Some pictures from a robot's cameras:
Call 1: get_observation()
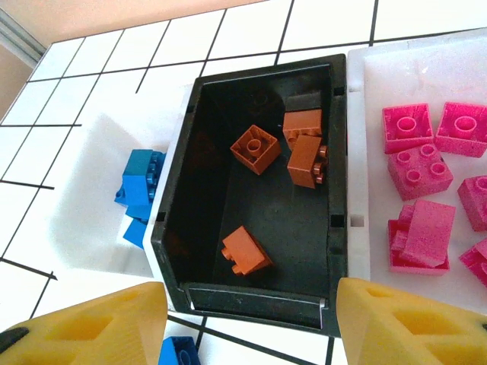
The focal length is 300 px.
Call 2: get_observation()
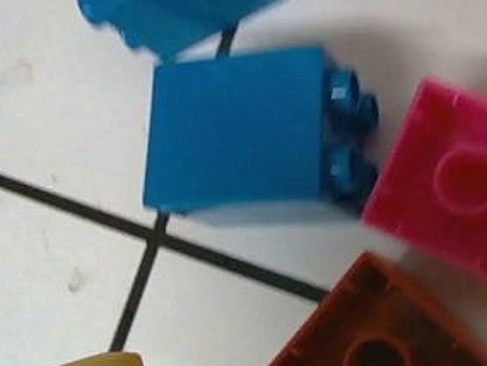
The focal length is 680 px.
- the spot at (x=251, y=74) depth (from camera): 14cm.
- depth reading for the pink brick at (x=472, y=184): 13cm.
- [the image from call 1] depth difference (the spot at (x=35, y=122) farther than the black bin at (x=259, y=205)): 22cm.
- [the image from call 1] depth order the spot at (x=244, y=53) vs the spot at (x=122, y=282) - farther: The spot at (x=244, y=53).
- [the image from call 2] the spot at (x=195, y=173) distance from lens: 14cm.
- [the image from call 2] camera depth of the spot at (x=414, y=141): 13cm.
